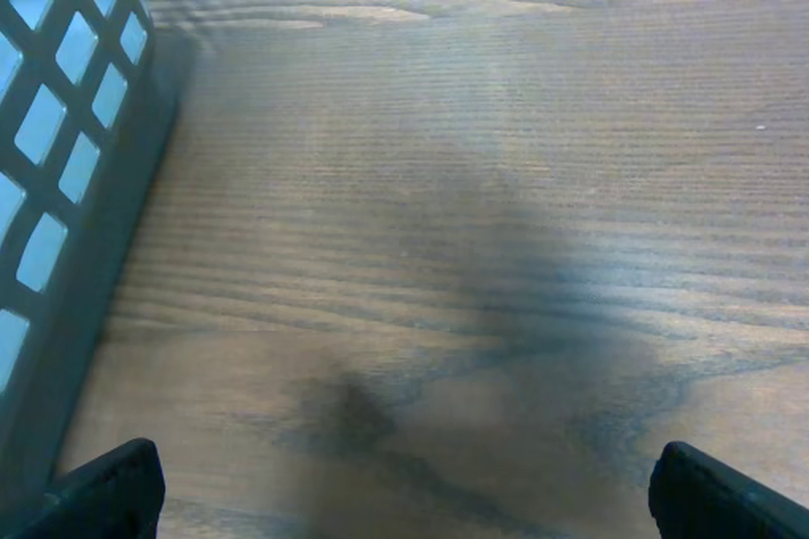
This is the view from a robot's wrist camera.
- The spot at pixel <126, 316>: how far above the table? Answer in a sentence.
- The spot at pixel <126, 316> is 0.0 centimeters above the table.
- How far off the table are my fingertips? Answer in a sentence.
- The tool tip's height over the table is 8.1 centimeters.
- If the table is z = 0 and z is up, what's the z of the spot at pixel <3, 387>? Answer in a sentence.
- The spot at pixel <3, 387> is 4.0 centimeters above the table.
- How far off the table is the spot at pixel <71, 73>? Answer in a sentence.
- Relative to the table, the height of the spot at pixel <71, 73> is 6.8 centimeters.
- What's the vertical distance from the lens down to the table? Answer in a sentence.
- The camera is 18.1 centimeters above the table.
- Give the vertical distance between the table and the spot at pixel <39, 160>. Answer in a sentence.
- Relative to the table, the height of the spot at pixel <39, 160> is 6.4 centimeters.
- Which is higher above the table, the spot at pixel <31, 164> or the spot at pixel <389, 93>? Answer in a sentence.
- The one that's higher is the spot at pixel <31, 164>.
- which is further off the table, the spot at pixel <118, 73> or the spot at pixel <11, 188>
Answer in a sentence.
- Of the spot at pixel <118, 73> and the spot at pixel <11, 188>, the spot at pixel <11, 188> is higher.
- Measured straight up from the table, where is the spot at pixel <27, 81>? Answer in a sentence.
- Measured up from the table, the spot at pixel <27, 81> is at 8.0 centimeters.
